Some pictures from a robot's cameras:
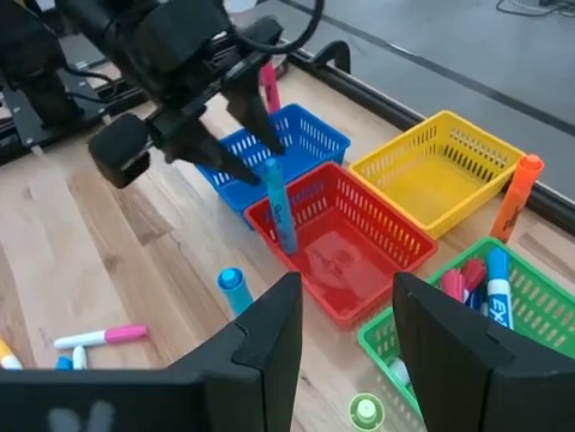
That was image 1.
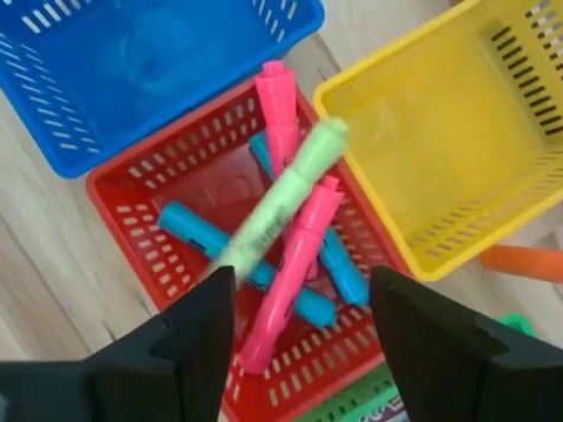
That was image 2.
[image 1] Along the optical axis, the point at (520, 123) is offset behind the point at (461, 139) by 132.5 centimetres.
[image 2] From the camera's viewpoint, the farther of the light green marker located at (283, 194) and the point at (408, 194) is the point at (408, 194).
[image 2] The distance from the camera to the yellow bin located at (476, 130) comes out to 25.2 centimetres.
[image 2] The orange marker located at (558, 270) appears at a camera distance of 19.6 centimetres.
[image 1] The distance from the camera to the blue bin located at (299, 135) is 51.2 centimetres.
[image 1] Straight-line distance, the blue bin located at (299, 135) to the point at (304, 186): 12.8 centimetres.
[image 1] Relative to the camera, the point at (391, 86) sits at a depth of 210.3 centimetres.
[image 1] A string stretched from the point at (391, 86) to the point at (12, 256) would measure 201.2 centimetres.
